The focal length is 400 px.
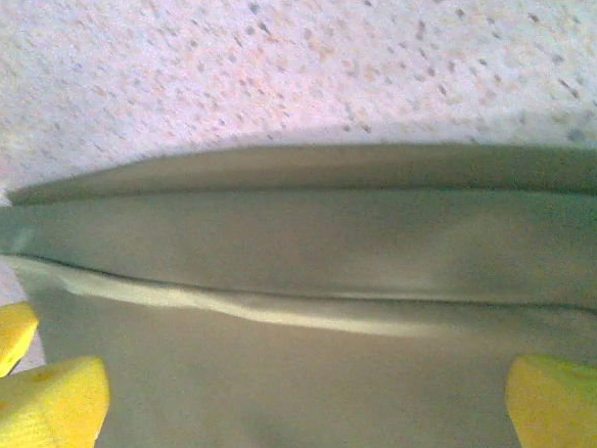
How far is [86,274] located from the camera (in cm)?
26.5

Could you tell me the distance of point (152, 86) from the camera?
207 mm

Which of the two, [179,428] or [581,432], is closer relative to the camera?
[581,432]

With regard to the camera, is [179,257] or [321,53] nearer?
[321,53]

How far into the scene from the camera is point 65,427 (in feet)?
0.259

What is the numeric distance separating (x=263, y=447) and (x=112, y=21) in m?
0.240

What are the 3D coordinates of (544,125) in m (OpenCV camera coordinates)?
(0.074, -0.030, 0.120)

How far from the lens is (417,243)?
14.1 cm

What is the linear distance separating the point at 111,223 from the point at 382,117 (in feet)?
0.579

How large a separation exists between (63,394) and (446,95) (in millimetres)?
135

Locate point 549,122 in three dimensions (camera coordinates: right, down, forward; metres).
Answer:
(0.076, -0.031, 0.119)

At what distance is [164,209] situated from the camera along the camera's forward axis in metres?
0.215

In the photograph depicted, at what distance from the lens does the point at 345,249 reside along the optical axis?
159 mm

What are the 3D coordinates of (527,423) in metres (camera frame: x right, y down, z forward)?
(0.050, 0.043, 0.085)

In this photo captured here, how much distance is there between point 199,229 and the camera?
0.202 meters

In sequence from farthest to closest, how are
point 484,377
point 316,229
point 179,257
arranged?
point 179,257, point 316,229, point 484,377

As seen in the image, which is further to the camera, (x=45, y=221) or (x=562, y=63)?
(x=45, y=221)

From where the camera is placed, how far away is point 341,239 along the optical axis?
15.9cm

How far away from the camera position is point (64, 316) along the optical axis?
29.9cm

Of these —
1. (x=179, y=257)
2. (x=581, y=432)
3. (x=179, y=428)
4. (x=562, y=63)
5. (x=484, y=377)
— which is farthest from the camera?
(x=179, y=428)

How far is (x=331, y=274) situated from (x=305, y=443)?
0.088 meters

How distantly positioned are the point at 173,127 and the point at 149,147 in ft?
0.072
